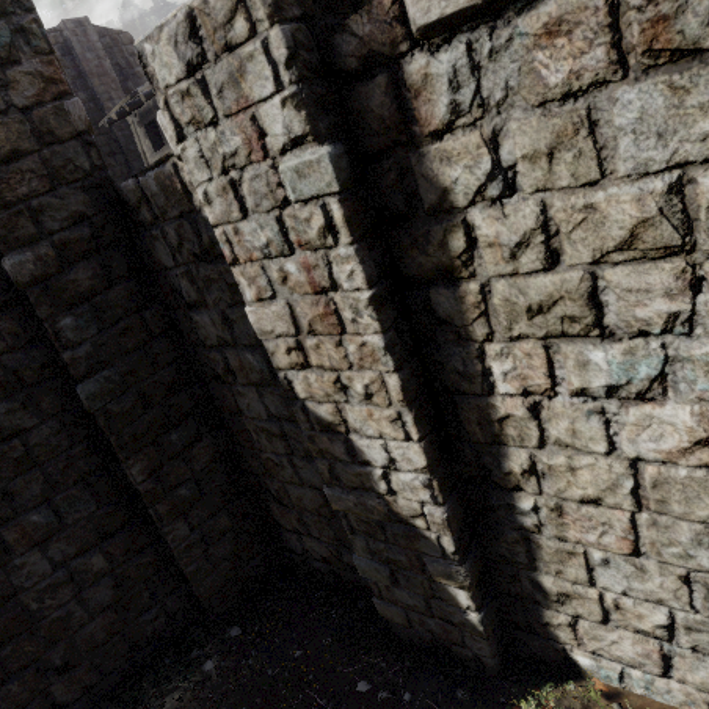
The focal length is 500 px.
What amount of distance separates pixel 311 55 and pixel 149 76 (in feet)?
4.28

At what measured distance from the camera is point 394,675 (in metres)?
5.47

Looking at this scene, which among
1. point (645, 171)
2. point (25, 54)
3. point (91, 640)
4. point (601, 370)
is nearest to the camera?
point (645, 171)

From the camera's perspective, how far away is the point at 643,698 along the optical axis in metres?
4.68

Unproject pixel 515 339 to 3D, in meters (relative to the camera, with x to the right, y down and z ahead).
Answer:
(1.11, -0.09, 3.63)

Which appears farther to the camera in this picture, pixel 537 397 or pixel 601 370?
pixel 537 397

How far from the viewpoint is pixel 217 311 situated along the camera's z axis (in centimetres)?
519

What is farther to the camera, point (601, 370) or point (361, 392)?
point (361, 392)

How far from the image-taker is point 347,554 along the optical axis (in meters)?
6.21

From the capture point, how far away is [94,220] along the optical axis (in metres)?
5.13

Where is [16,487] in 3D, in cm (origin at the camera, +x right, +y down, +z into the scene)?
(-370, 145, 510)

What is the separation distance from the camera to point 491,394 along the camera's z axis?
3.95 m

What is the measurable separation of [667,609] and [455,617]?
5.89ft

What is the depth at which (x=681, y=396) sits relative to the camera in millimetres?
3263

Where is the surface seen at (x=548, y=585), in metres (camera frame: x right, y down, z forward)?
(1.75, 2.13, 4.65)

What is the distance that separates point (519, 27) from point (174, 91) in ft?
7.47

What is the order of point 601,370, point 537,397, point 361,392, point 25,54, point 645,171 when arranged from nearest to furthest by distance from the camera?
point 645,171 < point 601,370 < point 537,397 < point 361,392 < point 25,54

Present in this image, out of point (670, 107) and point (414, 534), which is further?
point (414, 534)

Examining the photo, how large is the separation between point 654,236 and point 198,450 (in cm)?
521

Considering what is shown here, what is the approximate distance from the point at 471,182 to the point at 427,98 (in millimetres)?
564

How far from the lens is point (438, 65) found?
10.00ft

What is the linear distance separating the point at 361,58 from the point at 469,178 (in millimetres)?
998

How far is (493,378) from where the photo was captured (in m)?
3.88
